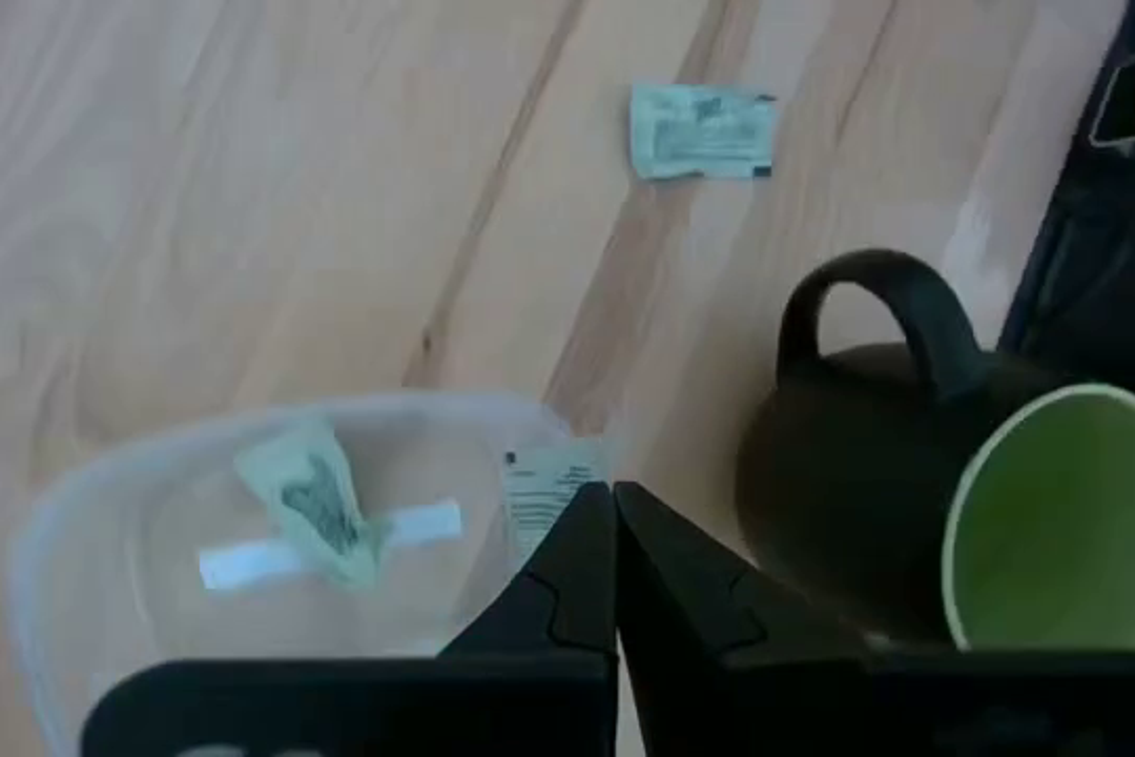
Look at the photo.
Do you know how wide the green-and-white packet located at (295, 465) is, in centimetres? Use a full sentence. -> From the image, the width of the green-and-white packet located at (295, 465) is estimated at 2.6 cm.
